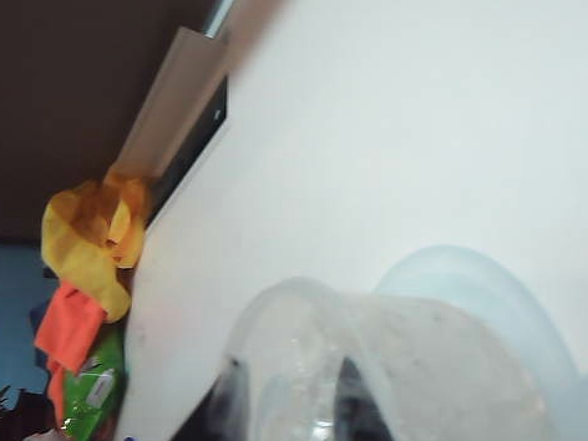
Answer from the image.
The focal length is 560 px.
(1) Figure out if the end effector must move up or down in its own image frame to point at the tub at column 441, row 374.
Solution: down
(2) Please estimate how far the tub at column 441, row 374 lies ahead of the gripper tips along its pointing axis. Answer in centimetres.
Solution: ~6.5 cm
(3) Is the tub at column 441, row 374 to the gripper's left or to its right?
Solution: right
